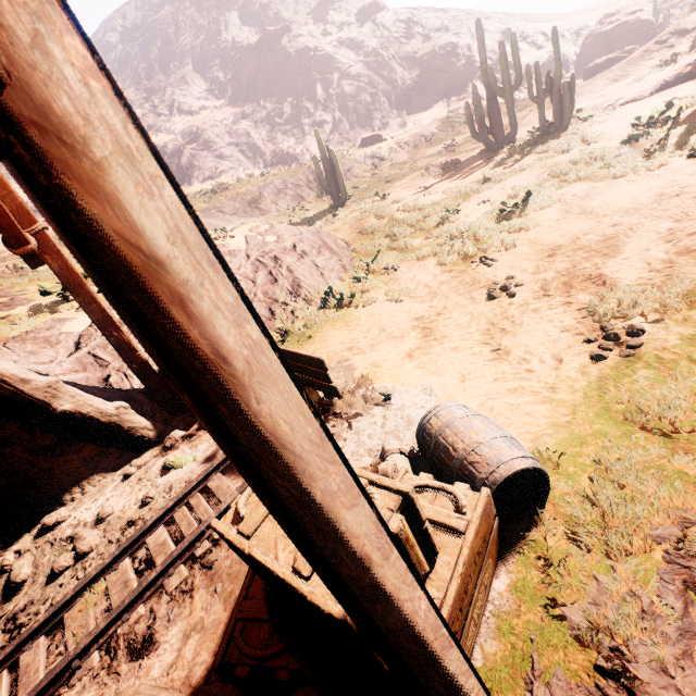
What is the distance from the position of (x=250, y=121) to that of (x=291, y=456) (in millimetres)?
59241

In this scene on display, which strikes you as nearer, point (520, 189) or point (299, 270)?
point (299, 270)

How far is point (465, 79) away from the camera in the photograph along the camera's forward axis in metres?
40.8

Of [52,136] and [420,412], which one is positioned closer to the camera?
[52,136]

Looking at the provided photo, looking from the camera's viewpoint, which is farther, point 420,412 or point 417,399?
point 417,399

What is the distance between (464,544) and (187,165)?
54.4 meters

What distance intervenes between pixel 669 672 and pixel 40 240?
6582 millimetres

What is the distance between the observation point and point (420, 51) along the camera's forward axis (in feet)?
147

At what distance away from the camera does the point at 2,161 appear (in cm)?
71

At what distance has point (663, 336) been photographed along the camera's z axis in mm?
3973

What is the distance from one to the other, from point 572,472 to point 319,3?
263ft

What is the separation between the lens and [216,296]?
80cm

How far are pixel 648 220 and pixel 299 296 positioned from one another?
23.2 ft

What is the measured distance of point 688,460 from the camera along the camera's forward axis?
2.62m

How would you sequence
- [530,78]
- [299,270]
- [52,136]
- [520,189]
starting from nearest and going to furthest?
[52,136]
[299,270]
[520,189]
[530,78]

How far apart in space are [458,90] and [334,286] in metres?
45.3

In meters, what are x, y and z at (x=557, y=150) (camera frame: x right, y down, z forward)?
(7.66, -7.22, 12.73)

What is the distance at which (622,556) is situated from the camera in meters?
2.12

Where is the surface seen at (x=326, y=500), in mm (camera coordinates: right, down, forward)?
(-61, 441, 1005)

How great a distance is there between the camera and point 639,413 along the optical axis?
10.4 ft

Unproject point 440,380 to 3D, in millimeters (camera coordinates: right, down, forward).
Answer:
(1259, 434, 4711)

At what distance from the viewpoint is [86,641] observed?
9.52 ft

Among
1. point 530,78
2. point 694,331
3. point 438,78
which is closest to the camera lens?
point 694,331
